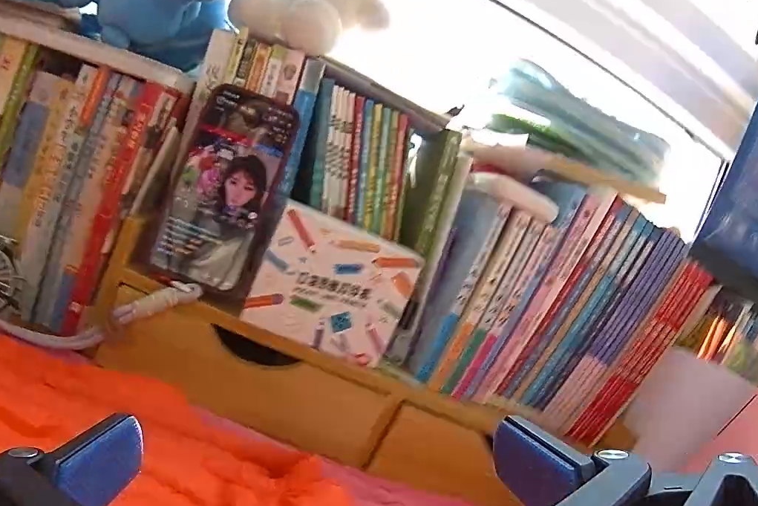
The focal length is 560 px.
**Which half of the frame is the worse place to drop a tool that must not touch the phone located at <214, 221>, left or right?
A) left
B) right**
A)

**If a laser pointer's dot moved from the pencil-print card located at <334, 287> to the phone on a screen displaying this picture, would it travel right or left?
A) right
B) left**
B)

